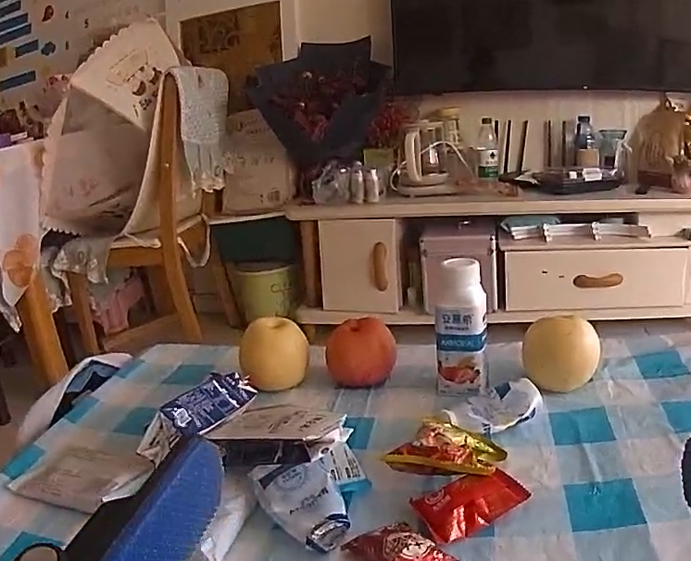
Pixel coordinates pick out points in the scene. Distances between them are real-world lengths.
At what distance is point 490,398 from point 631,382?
6.17 inches

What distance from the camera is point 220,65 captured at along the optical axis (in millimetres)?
1954

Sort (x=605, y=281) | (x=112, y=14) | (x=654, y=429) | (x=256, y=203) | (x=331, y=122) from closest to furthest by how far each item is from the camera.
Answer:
1. (x=654, y=429)
2. (x=605, y=281)
3. (x=331, y=122)
4. (x=256, y=203)
5. (x=112, y=14)

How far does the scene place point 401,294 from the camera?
68.51 inches

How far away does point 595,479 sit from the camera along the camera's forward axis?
0.400m

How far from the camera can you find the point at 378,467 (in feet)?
1.533

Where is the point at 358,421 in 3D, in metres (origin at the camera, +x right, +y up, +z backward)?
(0.010, -0.137, -0.545)

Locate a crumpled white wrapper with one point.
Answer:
(509, 404)

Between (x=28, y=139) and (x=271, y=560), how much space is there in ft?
5.224

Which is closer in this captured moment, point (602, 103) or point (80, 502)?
point (80, 502)

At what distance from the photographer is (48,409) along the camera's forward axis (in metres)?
0.604

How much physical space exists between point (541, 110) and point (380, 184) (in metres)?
0.608

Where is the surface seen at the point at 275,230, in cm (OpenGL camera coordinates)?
(-22.7, 16.0, -182.7)

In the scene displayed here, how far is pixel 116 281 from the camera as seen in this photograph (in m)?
2.015

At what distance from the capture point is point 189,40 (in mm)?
1958

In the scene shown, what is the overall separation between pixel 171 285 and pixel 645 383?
4.636ft

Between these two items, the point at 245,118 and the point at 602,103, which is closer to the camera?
the point at 602,103

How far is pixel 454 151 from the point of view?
68.55 inches
